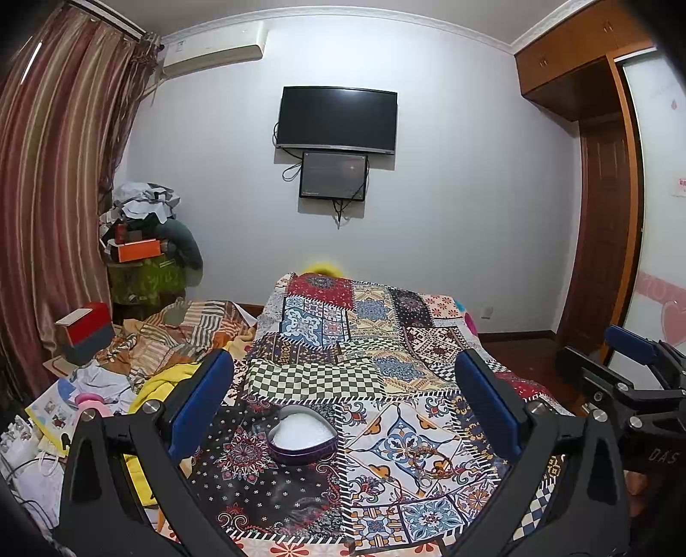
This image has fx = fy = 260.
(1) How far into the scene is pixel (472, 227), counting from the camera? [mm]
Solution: approx. 1632 mm
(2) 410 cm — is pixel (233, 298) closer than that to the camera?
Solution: yes
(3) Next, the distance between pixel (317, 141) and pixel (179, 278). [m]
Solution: approx. 1.282 m
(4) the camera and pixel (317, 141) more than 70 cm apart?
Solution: yes
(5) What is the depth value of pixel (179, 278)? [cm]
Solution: approx. 156.0 cm
